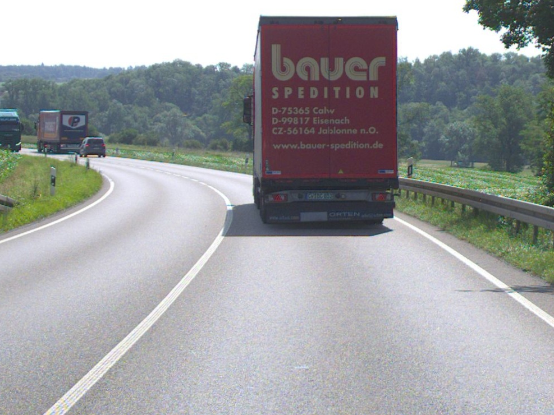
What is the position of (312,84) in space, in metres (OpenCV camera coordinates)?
(0.64, -2.21, 34.64)

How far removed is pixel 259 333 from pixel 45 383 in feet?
12.0

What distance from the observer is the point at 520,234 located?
29.9m

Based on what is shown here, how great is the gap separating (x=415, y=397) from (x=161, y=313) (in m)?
6.06

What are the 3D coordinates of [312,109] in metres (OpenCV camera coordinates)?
(0.64, -1.77, 34.69)

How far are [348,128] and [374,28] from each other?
184cm

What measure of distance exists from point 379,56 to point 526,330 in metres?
18.6

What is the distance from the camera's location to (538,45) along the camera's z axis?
39.7 meters

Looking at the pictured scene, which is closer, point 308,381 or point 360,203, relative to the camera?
point 308,381

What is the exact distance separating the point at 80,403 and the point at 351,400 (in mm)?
1617

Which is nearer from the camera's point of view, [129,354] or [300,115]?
[129,354]

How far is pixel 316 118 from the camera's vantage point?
34.7 metres

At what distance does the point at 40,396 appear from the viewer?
467 inches

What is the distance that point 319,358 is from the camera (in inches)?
551

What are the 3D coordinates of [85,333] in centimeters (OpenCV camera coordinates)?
(-157, 103, 1588)

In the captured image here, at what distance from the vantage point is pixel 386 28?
34643 mm

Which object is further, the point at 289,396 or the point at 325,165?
the point at 325,165

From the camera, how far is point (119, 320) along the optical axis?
56.0 feet

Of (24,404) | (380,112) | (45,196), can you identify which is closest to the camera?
(24,404)

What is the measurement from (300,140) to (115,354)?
20.6 meters

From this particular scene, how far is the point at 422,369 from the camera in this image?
13.4 m

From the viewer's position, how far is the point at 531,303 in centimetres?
1899

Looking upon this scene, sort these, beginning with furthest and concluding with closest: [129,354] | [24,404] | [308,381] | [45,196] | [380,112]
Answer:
1. [45,196]
2. [380,112]
3. [129,354]
4. [308,381]
5. [24,404]
